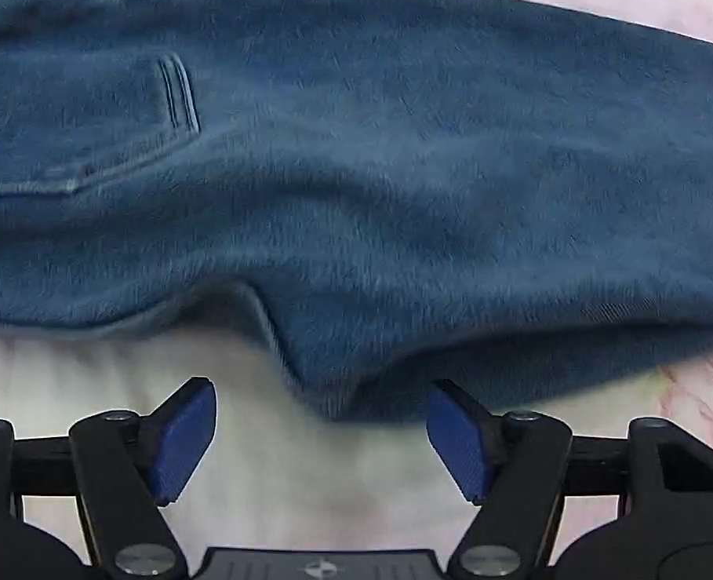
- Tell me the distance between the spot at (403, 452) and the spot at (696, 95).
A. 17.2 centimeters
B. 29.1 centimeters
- B.
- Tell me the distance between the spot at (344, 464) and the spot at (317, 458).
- 0.8 centimeters.
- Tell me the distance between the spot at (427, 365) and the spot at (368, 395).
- 2.2 centimeters.
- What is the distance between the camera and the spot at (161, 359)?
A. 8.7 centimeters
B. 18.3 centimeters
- B.
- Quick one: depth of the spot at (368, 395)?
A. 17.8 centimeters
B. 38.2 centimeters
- A.
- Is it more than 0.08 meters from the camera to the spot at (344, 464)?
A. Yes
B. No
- A.
